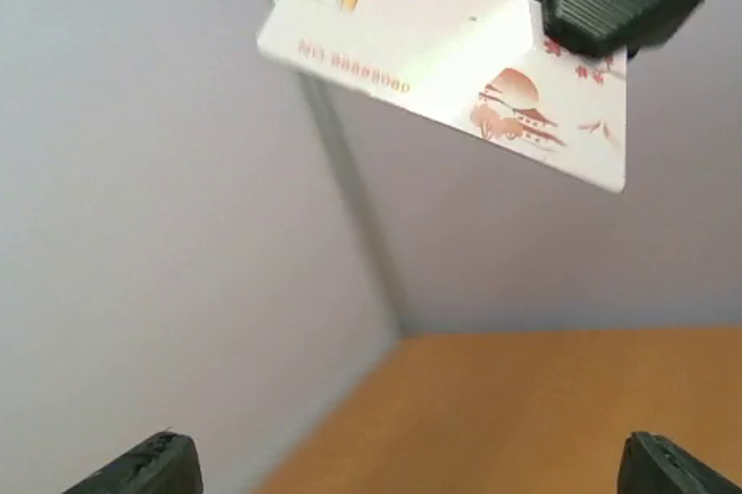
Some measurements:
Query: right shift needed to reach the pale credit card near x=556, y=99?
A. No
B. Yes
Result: B
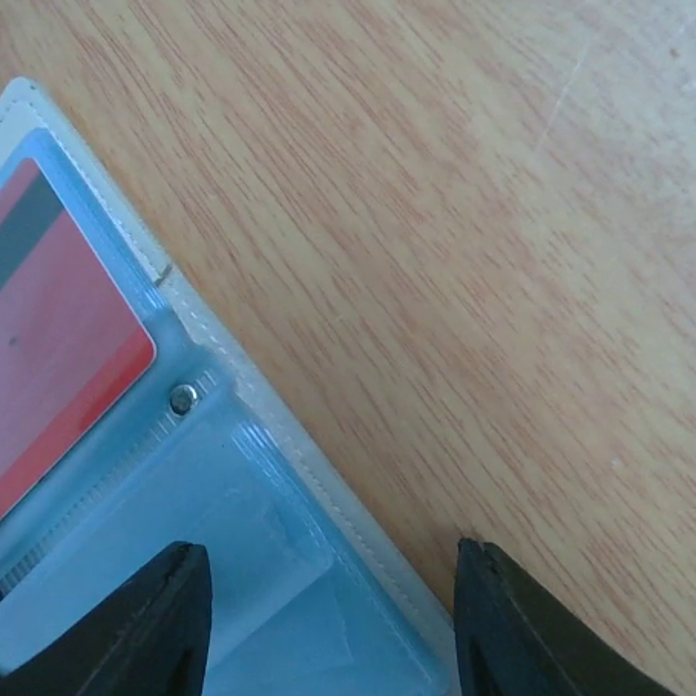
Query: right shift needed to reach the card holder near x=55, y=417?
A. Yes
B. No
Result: B
